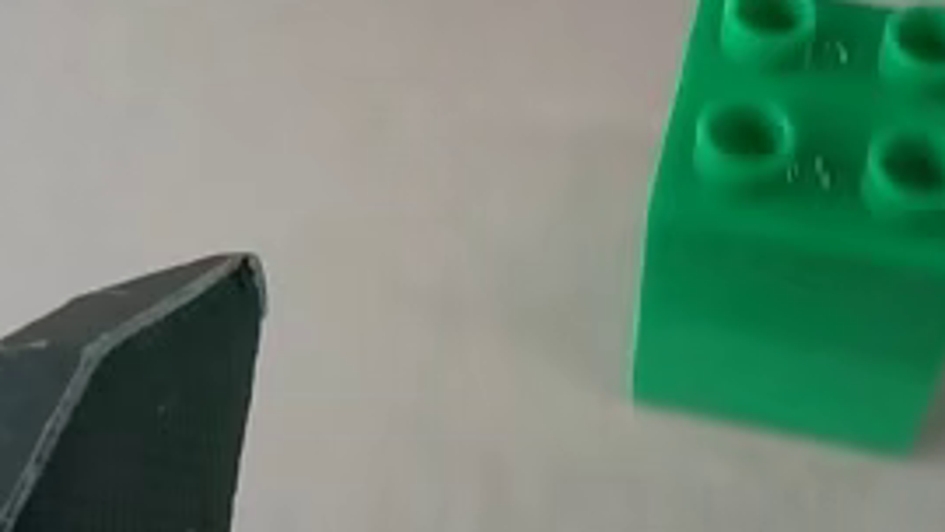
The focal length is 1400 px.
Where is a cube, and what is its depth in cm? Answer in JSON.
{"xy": [813, 271], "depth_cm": 12.6}
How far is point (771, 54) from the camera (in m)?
0.131
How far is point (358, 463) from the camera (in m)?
0.142
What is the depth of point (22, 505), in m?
0.065
